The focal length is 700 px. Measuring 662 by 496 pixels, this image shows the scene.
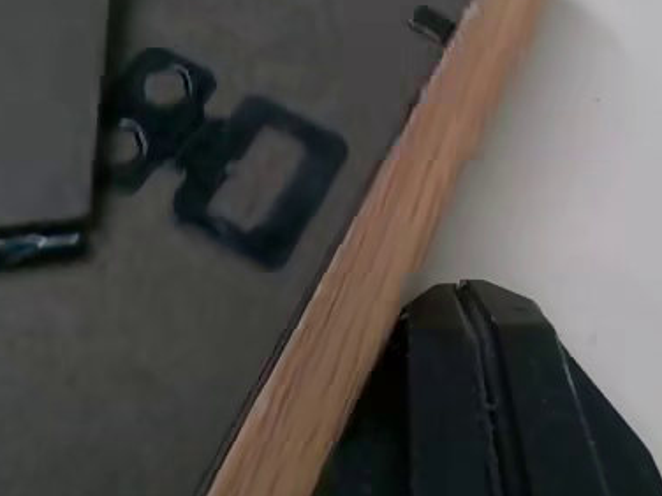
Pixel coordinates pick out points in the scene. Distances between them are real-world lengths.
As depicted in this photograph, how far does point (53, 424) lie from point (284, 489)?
26mm

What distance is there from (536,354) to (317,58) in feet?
0.173

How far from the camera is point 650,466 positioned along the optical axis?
6.1 cm

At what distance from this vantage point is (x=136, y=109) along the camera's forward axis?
9.2 centimetres

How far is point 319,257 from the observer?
0.084m

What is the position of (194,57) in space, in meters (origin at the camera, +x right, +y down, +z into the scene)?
(-0.019, -0.026, 0.097)

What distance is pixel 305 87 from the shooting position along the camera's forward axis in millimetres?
96

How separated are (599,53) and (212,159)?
8.2 cm

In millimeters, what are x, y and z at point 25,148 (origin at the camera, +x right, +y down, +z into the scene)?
(-37, -12, 87)

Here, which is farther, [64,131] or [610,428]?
[64,131]

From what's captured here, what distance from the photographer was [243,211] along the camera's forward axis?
0.087 m

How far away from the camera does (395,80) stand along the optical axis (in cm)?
9.8

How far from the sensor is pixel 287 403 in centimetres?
7.4

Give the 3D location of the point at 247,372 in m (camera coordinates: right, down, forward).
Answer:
(-0.009, 0.014, 0.078)

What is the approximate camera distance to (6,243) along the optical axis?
8.3 cm

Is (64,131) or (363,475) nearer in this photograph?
(363,475)

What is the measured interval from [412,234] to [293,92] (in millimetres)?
28

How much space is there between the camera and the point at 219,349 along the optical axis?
0.261 feet

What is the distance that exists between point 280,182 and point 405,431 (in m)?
0.038

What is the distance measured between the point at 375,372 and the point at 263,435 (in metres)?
0.014

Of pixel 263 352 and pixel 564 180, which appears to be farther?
pixel 564 180
